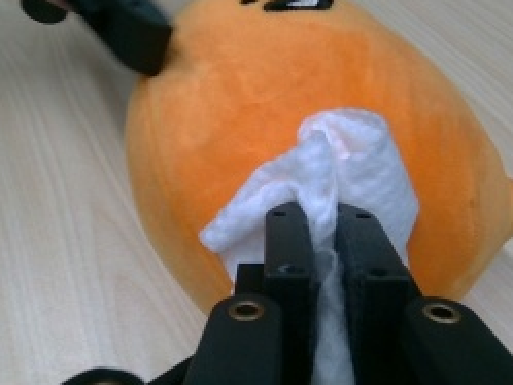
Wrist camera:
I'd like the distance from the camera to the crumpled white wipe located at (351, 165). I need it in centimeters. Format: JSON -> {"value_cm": 10.7}
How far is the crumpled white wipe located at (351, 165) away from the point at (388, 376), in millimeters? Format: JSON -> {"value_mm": 50}
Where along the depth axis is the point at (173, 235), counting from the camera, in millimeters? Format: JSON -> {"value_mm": 127}
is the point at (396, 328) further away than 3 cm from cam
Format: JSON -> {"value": true}
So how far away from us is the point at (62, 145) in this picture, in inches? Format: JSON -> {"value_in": 9.7}
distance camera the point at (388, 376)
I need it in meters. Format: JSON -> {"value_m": 0.075}
